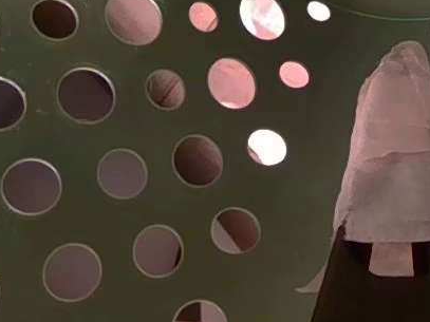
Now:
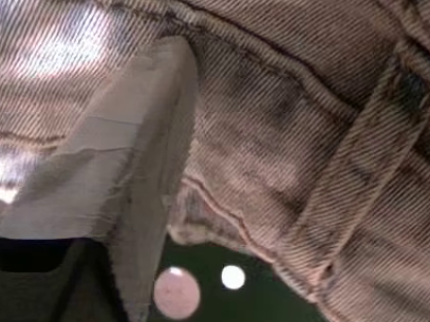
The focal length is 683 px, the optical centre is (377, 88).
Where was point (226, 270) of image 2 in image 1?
[311, 5]
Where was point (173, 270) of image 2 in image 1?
out of view
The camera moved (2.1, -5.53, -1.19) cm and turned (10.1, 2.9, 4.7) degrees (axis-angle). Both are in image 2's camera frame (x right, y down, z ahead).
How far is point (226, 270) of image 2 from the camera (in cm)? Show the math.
Match in image 1: (311, 5)
Lens distortion: small
With the camera's turn undone = (311, 5) rotated by (-10.1, -2.9, -4.7) degrees = (275, 133)
Disparity in y = 133 - 270 = -137 px
Pixels from centre = 133 - 88 = 45 px
Depth = (focal length · move down - pixels from centre · move ahead) / disparity = (683 · (-5.53) - 45 · (-1.19)) / (-137) = (-3776.99 - (-53.55)) / (-137) = -3723.44 / (-137) = 27.2 cm
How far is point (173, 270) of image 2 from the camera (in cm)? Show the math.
Match in image 1: out of view, so can't triangulate
Depth ≈ 25.5 cm
